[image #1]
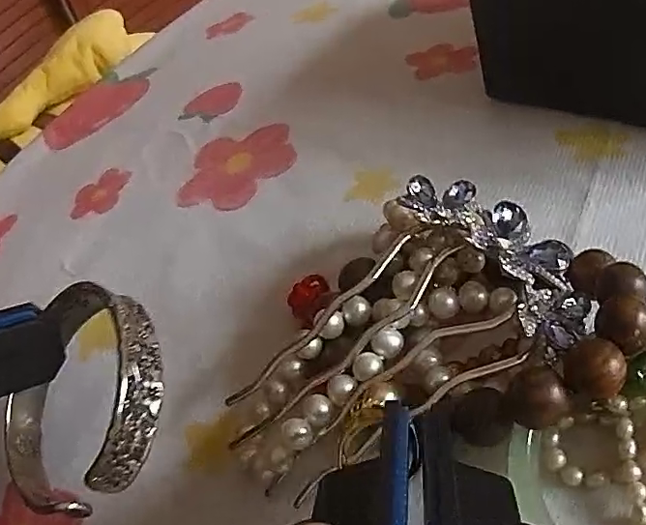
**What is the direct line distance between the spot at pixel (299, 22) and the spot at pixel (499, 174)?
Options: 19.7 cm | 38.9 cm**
19.7 cm

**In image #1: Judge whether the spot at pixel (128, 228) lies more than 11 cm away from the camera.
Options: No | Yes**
Yes

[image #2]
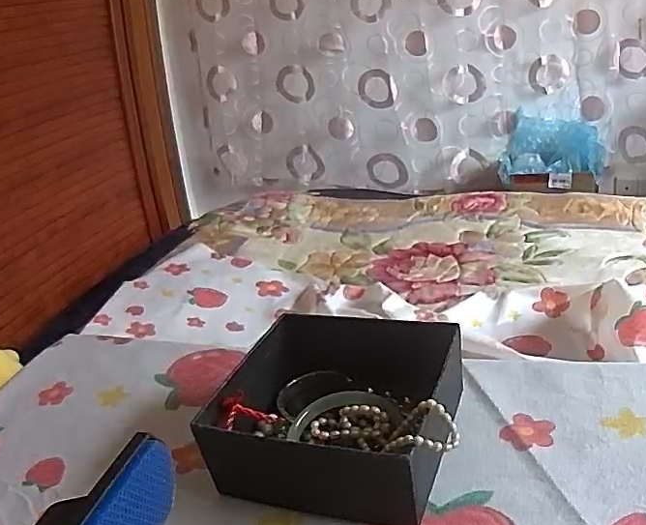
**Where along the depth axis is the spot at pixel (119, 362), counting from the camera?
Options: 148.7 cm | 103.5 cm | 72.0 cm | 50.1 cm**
50.1 cm

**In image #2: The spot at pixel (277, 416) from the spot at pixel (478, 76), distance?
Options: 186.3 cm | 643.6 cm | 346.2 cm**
186.3 cm

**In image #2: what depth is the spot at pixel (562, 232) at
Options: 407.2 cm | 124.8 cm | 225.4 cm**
124.8 cm

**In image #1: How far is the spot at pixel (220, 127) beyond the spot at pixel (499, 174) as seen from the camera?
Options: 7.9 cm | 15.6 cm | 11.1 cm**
7.9 cm

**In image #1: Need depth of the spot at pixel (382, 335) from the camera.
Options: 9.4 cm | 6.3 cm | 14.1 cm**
14.1 cm

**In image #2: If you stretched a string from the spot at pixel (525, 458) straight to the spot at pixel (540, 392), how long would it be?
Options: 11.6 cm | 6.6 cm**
6.6 cm

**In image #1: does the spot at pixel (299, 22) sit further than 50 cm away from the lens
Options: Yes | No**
No

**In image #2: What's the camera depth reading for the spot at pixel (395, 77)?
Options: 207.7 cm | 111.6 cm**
207.7 cm

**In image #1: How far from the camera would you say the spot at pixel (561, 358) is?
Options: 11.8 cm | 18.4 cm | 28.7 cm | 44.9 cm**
11.8 cm

